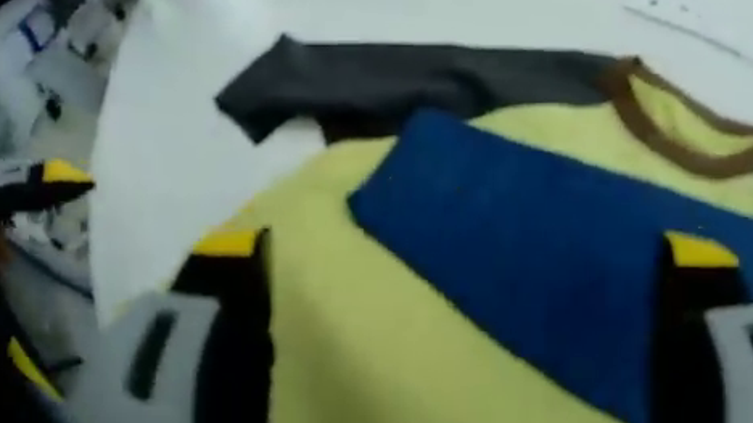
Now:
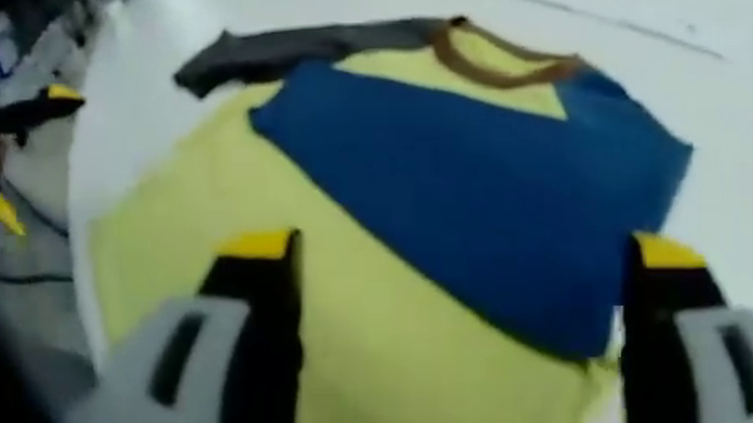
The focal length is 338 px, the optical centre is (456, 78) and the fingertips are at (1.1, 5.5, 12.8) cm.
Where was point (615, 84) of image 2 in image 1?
out of view
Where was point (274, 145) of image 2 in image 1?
[391, 252]
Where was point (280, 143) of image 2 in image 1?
[402, 253]
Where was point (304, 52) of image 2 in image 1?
[417, 91]
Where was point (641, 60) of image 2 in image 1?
out of view
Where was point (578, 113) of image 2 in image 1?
out of view
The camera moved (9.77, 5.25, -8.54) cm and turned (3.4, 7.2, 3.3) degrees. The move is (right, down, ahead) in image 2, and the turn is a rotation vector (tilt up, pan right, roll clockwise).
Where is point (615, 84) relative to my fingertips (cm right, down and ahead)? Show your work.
Match in image 1: out of view, so can't triangulate
Depth ≈ 23.9 cm
Right of the camera ≈ 12.2 cm
Down from the camera ≈ 0.5 cm
From the fingertips = (right, down, depth) − fingertips = (12.2, 0.5, 23.9) − (1.1, 5.5, 12.8) = (11.1, -5.0, 11.1) cm
Between the fingers? no
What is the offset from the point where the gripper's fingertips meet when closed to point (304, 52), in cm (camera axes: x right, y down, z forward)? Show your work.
Match in image 1: (417, 91)
Lens distortion: too large to triangulate
Depth ≈ 31.7 cm
Right of the camera ≈ -15.3 cm
Down from the camera ≈ -2.6 cm
From the fingertips = (right, down, depth) − fingertips = (-15.3, -2.6, 31.7) − (1.1, 5.5, 12.8) = (-16.4, -8.1, 18.9) cm
Between the fingers? no
